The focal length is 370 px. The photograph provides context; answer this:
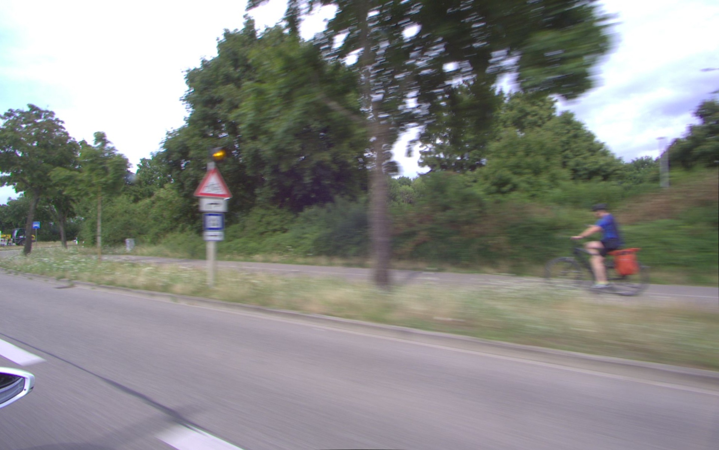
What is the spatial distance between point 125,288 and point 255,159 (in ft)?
27.6

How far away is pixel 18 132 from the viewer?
19.8 m

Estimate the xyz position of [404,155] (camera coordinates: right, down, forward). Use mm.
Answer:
(1412, -2298, 11546)

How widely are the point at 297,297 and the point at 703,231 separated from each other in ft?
33.3

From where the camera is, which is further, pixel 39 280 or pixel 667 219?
pixel 39 280

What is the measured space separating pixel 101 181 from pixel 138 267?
412 centimetres

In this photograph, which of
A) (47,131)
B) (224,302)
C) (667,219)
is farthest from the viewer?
(47,131)

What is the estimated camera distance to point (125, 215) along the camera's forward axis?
31988mm

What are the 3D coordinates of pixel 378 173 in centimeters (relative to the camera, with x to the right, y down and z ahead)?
(40, -118, 777)

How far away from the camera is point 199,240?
2144cm

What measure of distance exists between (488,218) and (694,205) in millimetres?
5700

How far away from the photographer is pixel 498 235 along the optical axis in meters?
12.0

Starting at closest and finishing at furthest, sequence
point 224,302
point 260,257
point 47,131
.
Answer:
point 224,302, point 260,257, point 47,131

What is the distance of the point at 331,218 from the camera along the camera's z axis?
659 inches

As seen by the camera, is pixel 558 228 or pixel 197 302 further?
pixel 558 228

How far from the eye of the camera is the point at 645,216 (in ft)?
36.2

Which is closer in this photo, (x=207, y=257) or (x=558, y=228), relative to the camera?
(x=558, y=228)

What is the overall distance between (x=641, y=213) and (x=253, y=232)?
50.8 feet

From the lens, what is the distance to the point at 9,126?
19887mm

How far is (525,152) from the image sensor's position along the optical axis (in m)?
24.2

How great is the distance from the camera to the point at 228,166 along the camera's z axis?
1742cm

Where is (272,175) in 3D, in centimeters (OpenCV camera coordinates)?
(-399, -246, 1683)

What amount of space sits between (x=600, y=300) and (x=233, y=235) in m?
16.8
